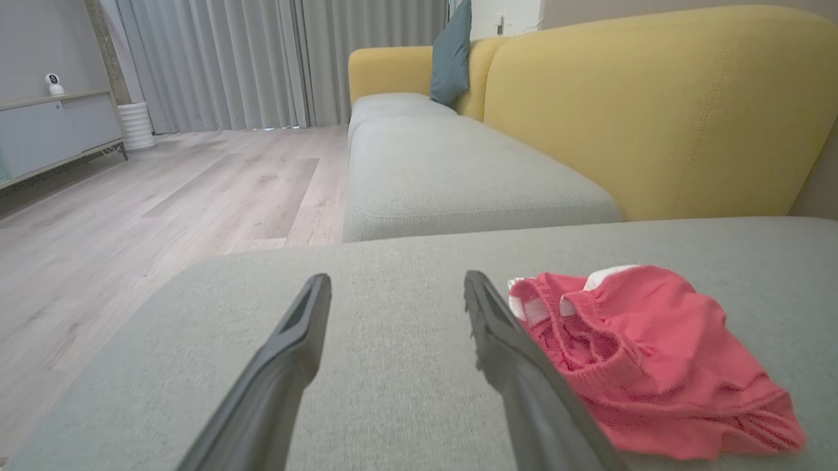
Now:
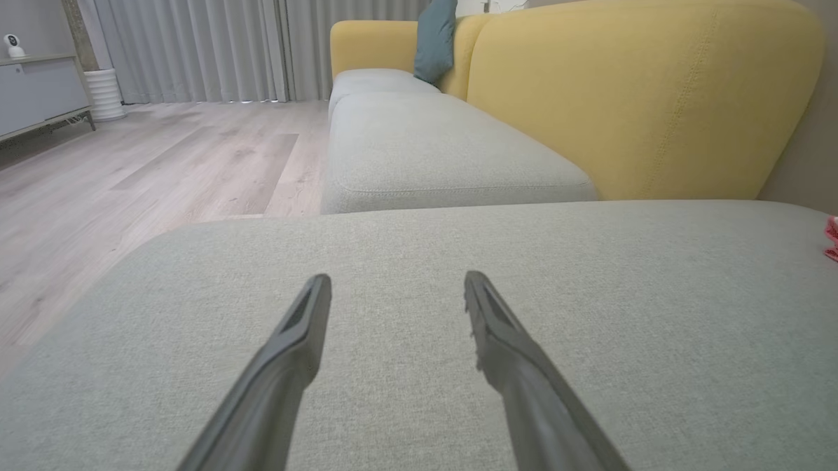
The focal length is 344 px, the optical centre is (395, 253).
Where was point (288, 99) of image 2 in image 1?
[308, 125]
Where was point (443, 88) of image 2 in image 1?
[460, 110]
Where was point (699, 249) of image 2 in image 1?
[731, 273]
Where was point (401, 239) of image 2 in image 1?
[425, 268]
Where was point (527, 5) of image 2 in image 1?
[541, 27]
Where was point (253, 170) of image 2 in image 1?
[276, 195]
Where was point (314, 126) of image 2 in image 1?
[334, 150]
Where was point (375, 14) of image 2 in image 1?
[391, 39]
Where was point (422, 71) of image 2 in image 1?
[439, 94]
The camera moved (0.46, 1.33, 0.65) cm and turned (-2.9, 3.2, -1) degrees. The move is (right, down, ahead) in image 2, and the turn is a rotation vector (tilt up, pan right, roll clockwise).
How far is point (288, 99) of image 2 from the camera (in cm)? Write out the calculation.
Same point in image 1: (308, 125)
Lens distortion: small
With the camera's turn undone = (308, 125) rotated by (2.9, -3.2, 1) degrees = (288, 101)
Disparity in y = 101 - 99 = 2 px, too small to triangulate
Estimated depth ~ 337.8 cm
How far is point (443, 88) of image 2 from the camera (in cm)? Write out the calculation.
Same point in image 1: (460, 110)
Lens distortion: small
With the camera's turn undone = (460, 110) rotated by (2.9, -3.2, 1) degrees = (444, 92)
Disparity in y = 92 - 88 = 4 px, too small to triangulate
Estimated depth ~ 180.8 cm
